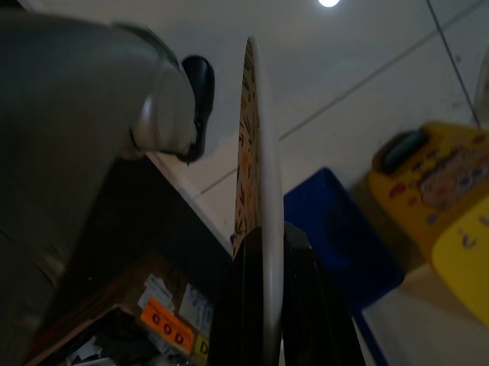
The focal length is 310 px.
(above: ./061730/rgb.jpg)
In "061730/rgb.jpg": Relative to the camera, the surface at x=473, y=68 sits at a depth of 60 centimetres.
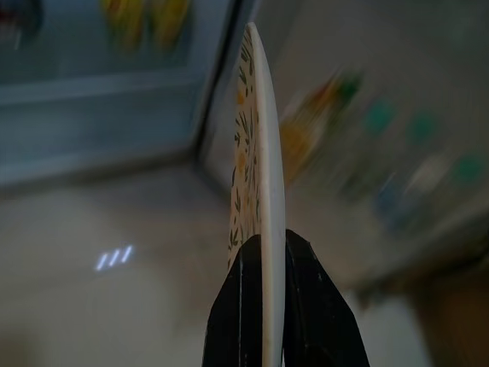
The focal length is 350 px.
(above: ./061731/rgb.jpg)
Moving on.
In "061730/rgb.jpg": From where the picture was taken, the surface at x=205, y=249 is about 69 centimetres away.
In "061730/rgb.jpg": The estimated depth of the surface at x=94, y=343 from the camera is 55 centimetres.
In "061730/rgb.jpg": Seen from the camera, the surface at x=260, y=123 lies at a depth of 10 centimetres.
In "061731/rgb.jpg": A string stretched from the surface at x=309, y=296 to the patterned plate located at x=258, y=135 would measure 4 centimetres.
